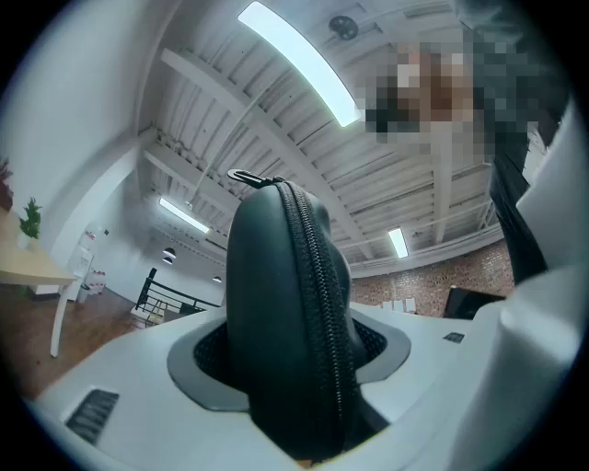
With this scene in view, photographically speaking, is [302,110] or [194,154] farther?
[194,154]

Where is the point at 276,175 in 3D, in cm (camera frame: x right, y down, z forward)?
(-23.2, -90.5, 214.0)

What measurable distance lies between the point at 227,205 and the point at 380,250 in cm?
395.4

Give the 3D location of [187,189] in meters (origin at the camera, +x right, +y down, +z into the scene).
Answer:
(-2.352, -0.959, 2.653)

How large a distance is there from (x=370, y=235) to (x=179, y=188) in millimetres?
4650

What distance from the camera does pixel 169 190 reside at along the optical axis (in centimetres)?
276.0

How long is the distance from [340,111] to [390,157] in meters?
1.228

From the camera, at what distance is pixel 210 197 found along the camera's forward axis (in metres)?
2.250

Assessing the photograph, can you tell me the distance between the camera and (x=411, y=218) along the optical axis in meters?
2.325

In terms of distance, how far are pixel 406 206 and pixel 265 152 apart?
2.628 meters

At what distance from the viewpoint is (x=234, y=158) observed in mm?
1962

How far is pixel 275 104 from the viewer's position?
127.7 cm

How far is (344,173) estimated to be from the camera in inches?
75.74

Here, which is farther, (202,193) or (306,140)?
(202,193)

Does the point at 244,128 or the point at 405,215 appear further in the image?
the point at 405,215

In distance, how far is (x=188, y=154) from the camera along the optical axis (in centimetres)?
190.5

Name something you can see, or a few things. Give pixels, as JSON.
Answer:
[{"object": "zippered case", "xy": [284, 322]}]

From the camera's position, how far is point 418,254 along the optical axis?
106.57 inches
